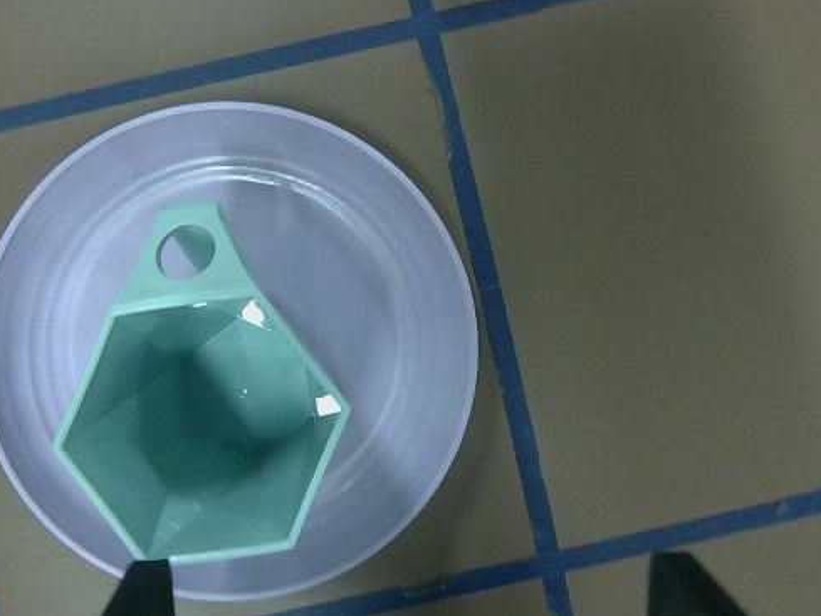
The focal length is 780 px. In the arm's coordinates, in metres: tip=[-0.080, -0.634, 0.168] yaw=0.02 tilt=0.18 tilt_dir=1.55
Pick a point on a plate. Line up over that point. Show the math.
Plate: pixel (343, 240)
Going straight down, the gripper lands at: (376, 458)
Gap right in the picture ≈ -0.012 m
Gap up in the picture ≈ 0.091 m
Picture right, in the arm's axes = (cos(yaw), sin(yaw)) = (cos(0.02), sin(0.02)) = (1.000, 0.020)
Picture up, in the arm's axes = (-sin(yaw), cos(yaw)) = (-0.020, 1.000)
Move = gap right × picture right + gap up × picture up = -0.012 × (1.000, 0.020) + 0.091 × (-0.020, 1.000) = (-0.014, 0.091) m
Goal = tip + move = (-0.080, -0.634) + (-0.014, 0.091) = (-0.094, -0.543) m
Distance to move = √((-0.014)² + 0.091²) = 0.092 m
Lined up already (within 0.02 m)? 0.092 ≥ 0.02, so no
